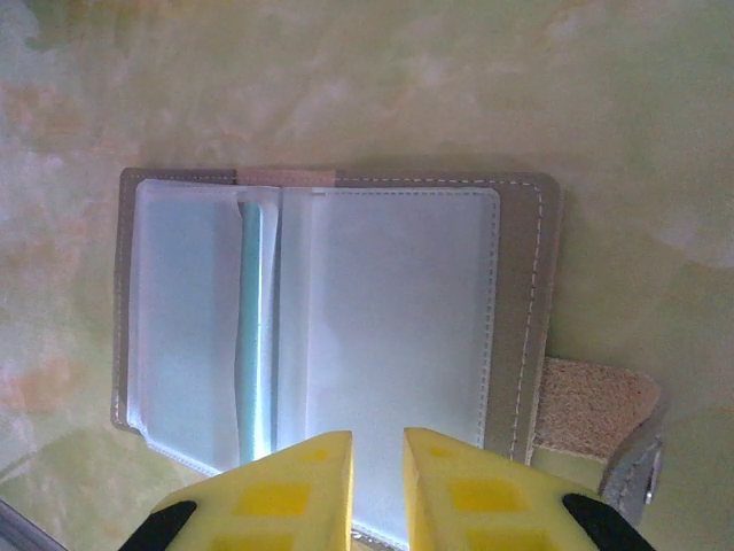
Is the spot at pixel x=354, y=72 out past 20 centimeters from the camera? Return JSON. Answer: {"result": false}
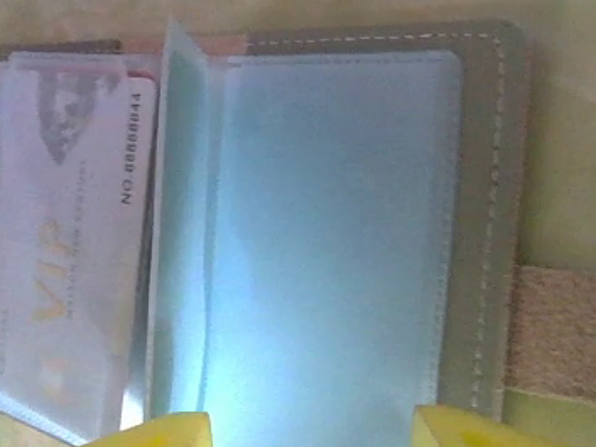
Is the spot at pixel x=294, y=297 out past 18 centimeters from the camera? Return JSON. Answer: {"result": false}
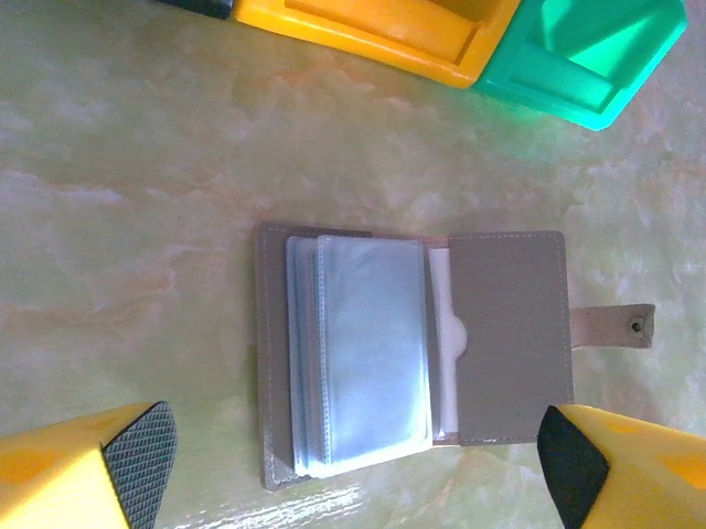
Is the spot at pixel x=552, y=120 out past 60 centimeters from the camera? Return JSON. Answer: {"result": false}
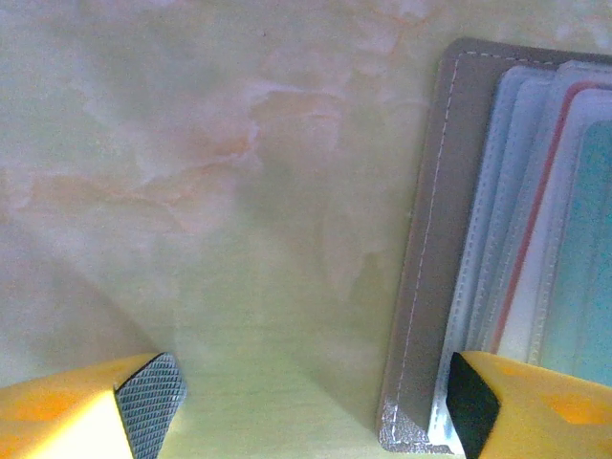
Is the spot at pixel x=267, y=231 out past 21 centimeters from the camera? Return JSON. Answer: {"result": false}
